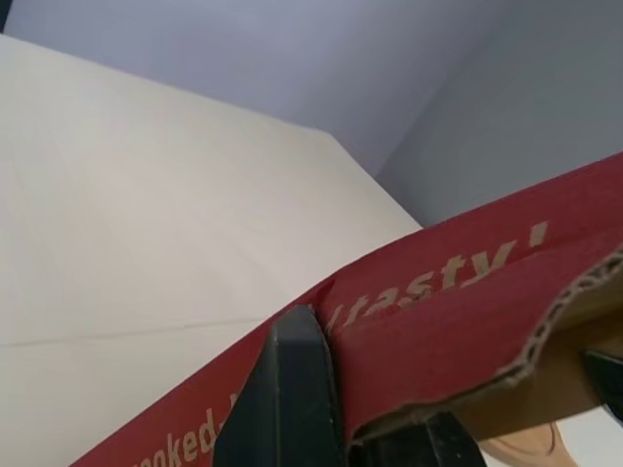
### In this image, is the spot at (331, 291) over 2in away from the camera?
Yes.

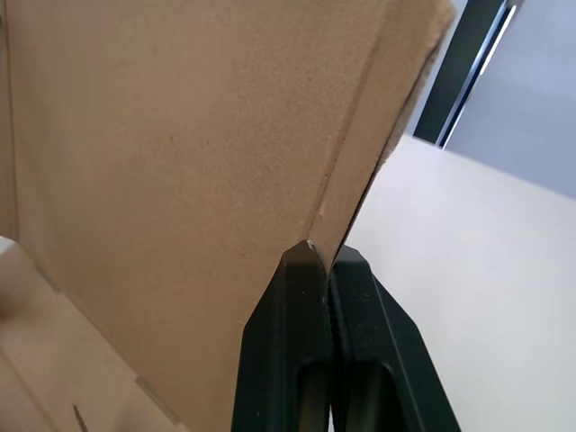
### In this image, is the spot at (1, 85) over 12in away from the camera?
No.

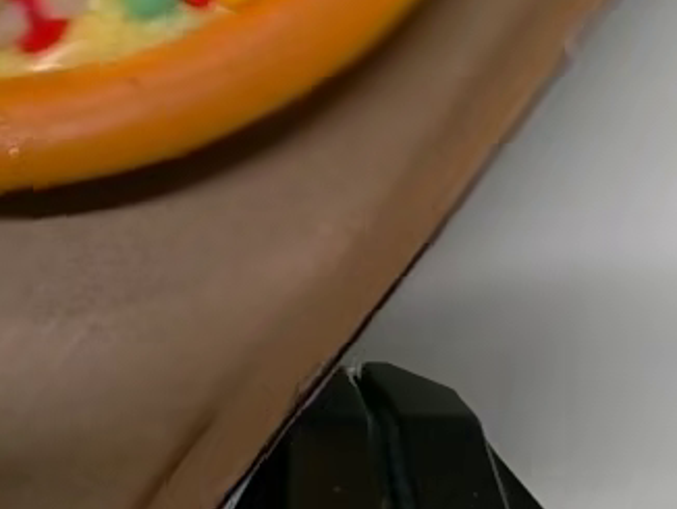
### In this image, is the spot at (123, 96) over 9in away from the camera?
No.

